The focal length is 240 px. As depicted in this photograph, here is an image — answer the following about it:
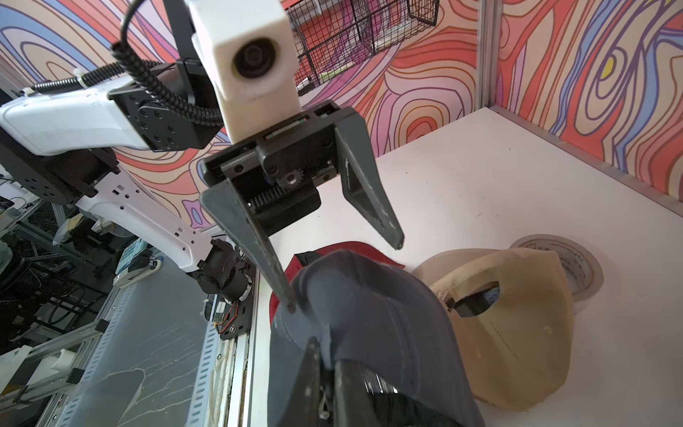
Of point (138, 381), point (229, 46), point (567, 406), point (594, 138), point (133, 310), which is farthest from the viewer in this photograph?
point (133, 310)

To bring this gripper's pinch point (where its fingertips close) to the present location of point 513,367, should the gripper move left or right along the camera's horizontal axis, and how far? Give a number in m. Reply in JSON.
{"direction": "right", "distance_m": 0.227}

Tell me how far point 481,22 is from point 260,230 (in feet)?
2.397

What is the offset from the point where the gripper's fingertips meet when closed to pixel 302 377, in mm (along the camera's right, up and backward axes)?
(-9, 5, 24)

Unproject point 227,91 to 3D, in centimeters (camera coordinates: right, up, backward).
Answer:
(-5.0, 5.6, -11.8)

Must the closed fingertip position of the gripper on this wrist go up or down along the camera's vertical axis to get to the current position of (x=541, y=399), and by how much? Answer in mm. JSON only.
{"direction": "down", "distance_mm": 150}

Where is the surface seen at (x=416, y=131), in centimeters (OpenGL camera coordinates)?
(26.6, 23.4, -73.5)

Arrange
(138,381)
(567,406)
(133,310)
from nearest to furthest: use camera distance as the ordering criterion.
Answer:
(567,406) → (138,381) → (133,310)

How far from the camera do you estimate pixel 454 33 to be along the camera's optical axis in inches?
23.14

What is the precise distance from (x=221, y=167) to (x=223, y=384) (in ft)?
1.501

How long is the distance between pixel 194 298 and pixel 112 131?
479 mm

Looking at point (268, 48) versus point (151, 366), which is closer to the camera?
point (268, 48)

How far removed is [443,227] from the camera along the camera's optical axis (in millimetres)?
482

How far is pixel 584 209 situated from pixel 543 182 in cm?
7.8

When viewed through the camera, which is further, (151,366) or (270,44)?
(151,366)

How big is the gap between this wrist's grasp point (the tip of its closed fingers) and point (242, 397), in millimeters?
436

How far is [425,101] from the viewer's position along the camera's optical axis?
683 mm

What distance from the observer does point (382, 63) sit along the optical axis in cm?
61.3

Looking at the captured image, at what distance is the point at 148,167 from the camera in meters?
0.677

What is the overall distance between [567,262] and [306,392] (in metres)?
0.454

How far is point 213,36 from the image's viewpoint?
0.098 meters

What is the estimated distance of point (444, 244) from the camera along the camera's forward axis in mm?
456

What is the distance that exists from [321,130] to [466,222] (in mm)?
418

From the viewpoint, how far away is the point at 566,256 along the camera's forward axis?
348 millimetres

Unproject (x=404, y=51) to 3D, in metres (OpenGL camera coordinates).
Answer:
(0.188, 0.379, -0.600)

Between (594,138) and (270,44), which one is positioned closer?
(270,44)

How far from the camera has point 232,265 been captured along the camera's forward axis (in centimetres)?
51.4
